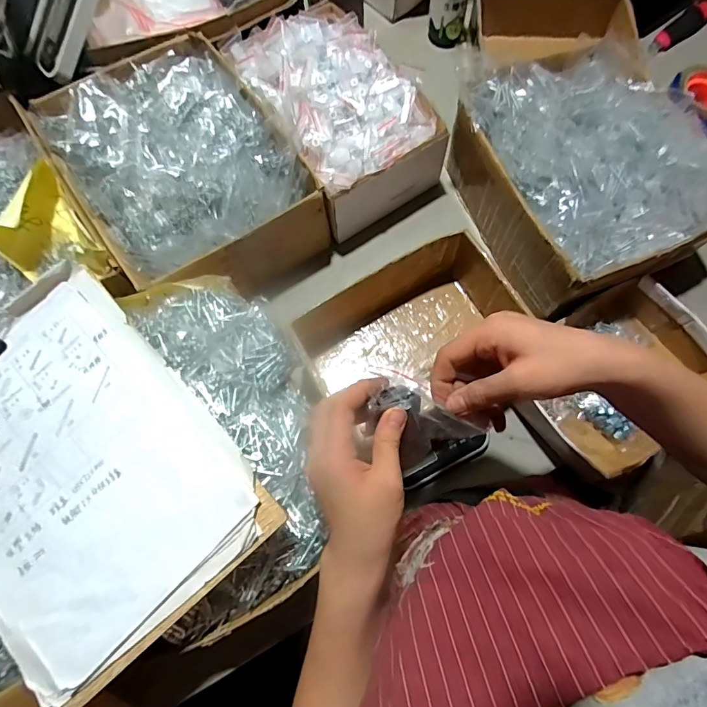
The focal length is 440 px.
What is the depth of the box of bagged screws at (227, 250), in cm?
60.0
